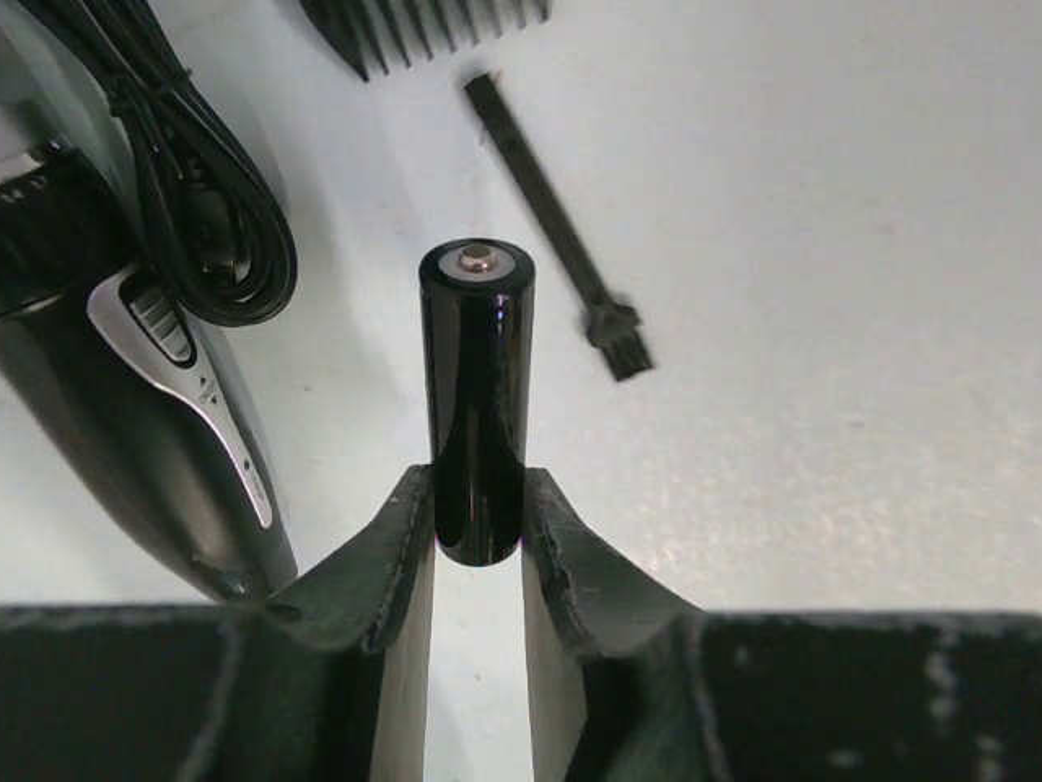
width of the black cylinder near x=474, y=269	1.7 cm.
the black cylinder near x=474, y=269/the thin brush near x=614, y=318 closer to camera	The black cylinder.
